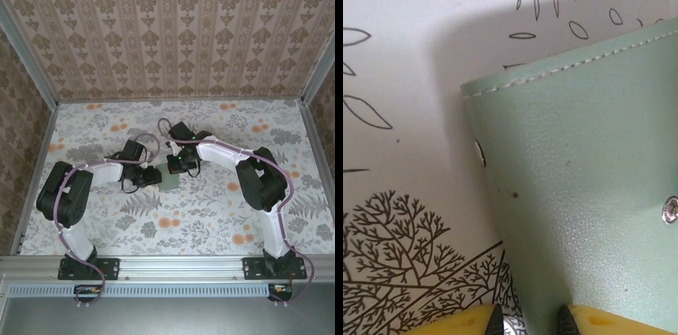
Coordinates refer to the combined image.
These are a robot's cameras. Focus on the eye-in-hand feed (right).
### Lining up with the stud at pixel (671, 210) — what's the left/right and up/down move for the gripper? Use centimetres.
4.3 right, 2.5 up

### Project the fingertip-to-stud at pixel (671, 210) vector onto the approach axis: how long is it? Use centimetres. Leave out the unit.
2.0

